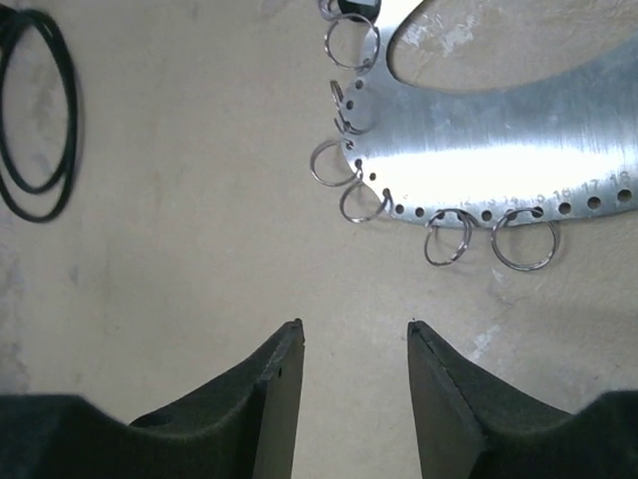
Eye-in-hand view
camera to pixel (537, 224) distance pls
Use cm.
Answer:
That's 17.4 cm.
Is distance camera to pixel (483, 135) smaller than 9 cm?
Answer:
No.
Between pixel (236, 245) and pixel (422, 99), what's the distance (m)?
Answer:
My estimate is 0.133 m.
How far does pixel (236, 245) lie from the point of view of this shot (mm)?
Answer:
Its depth is about 279 mm.
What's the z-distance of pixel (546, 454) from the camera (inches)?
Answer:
About 1.7 in.
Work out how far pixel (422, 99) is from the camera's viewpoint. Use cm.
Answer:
I'd estimate 19.8 cm.
